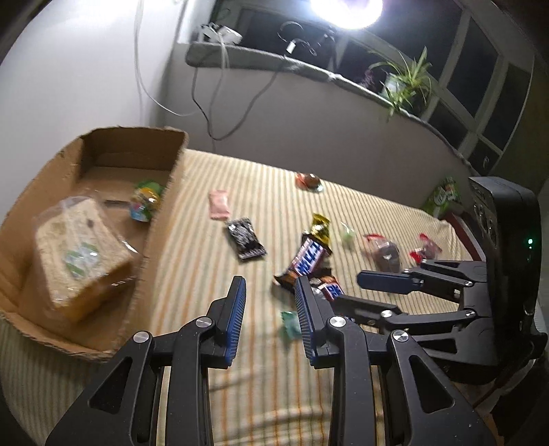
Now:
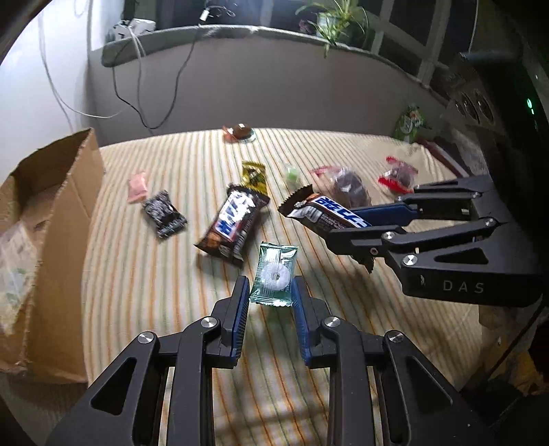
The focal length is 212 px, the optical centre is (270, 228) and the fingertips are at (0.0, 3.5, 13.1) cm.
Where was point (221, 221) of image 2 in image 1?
[299, 264]
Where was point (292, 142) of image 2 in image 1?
[349, 202]
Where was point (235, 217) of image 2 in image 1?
[310, 263]
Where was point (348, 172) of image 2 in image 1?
[391, 243]
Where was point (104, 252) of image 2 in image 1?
[183, 255]
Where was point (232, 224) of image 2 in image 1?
[307, 268]
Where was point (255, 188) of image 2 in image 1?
[321, 239]
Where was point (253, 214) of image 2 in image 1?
[322, 263]
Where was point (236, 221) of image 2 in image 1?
[310, 266]
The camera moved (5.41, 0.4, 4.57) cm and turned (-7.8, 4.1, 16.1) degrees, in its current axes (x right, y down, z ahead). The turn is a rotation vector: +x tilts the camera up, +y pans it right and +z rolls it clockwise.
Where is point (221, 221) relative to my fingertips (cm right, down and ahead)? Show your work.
Match in image 1: (299, 264)
Lens distortion: small
With the camera's turn undone = (299, 264) rotated by (7.8, -4.1, -16.1) degrees = (288, 228)
Shift in x = 288 − 221 = 67 px
Pixels from centre = 288 − 270 = 18 px
Depth = (focal length × move right − pixels from centre × move ahead) / shift = (212 × 5.41 − 18 × 4.57) / 67 = (1146.92 − 82.26) / 67 = 1064.66 / 67 = 15.9 cm
Right of the camera = (x − centre x) × depth / focal length = (221 − 270) × 15.9 / 212 = -3.7 cm
Down from the camera = (y − centre y) × depth / focal length = (221 − 228) × 15.9 / 212 = -0.5 cm
Offset = (right, down, depth) − fingertips = (-3.7, -0.5, 15.9) − (0.0, 3.5, 13.1) = (-3.7, -4.0, 2.8) cm
Is that point where the fingertips would close? no
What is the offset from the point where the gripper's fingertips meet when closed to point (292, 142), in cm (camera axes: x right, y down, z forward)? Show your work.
Match in image 1: (349, 202)
Lens distortion: too large to triangulate
Depth ≈ 28.8 cm
Right of the camera ≈ 3.1 cm
Down from the camera ≈ -12.5 cm
Offset = (right, down, depth) − fingertips = (3.1, -12.5, 28.8) − (0.0, 3.5, 13.1) = (3.1, -16.0, 15.7) cm
Is that point where the fingertips would close? no
